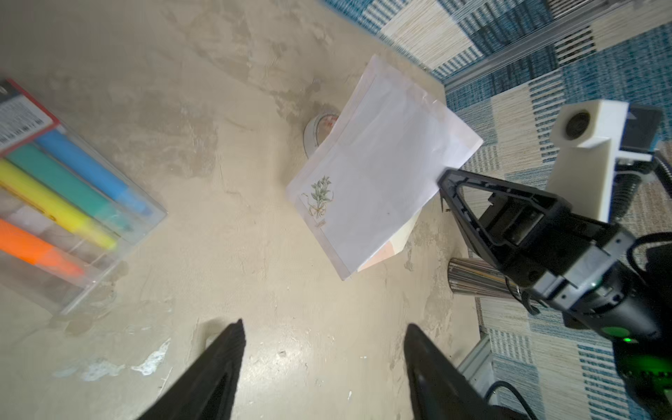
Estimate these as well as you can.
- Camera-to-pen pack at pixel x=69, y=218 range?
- 17.9 cm
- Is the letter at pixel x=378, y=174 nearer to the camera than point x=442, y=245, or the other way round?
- the letter at pixel x=378, y=174
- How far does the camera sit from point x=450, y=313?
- 56.7 cm
